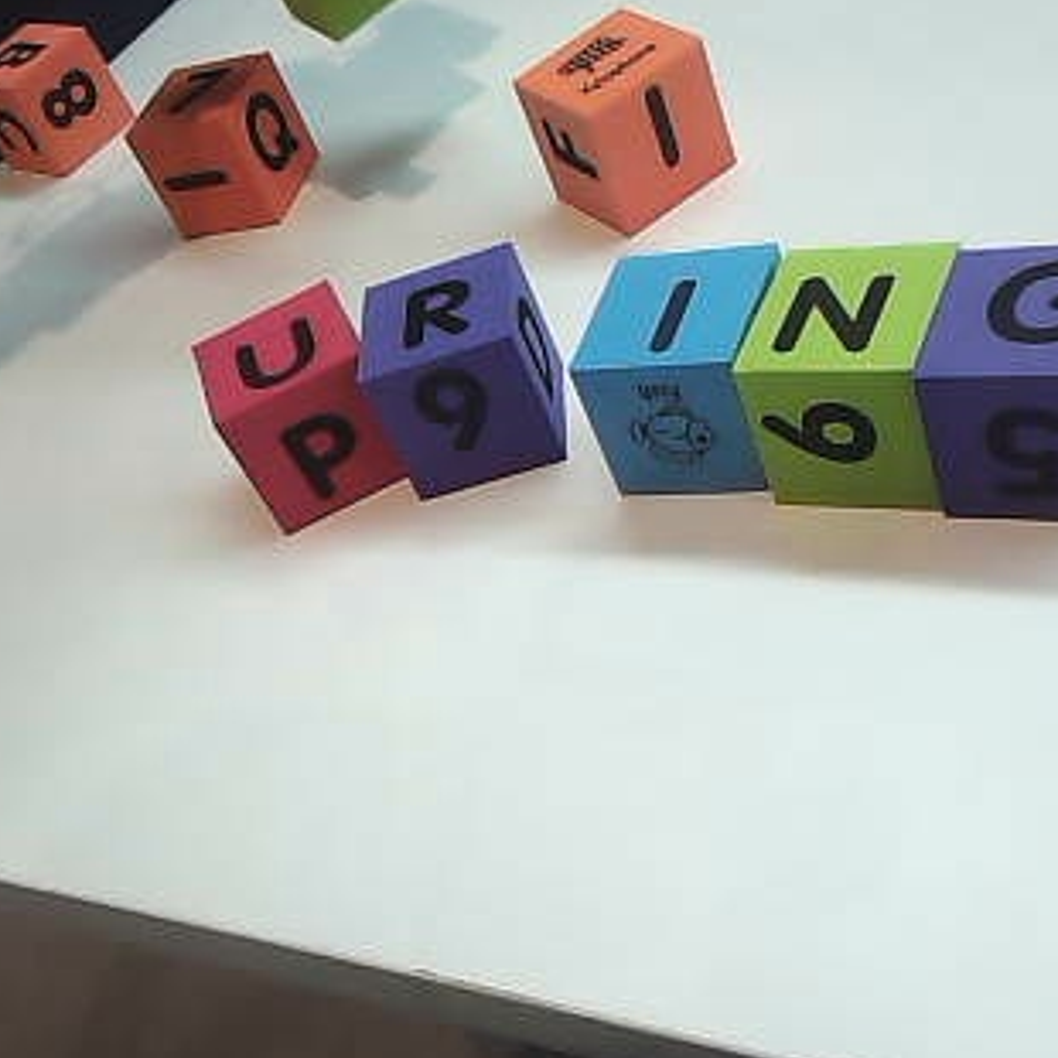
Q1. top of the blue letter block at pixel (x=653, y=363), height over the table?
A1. ~0.051 m

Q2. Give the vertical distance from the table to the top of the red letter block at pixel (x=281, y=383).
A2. ~0.051 m

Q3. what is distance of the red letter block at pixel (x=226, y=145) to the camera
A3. ~0.637 m

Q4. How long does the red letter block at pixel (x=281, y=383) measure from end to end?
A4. ~0.070 m

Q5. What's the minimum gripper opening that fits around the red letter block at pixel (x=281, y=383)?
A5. ~0.044 m

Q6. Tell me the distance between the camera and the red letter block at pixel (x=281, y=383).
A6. ~0.482 m

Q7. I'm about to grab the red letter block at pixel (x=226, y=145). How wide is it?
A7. ~0.070 m

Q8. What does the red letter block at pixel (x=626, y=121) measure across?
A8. ~0.069 m

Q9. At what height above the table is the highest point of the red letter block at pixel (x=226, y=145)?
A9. ~0.051 m

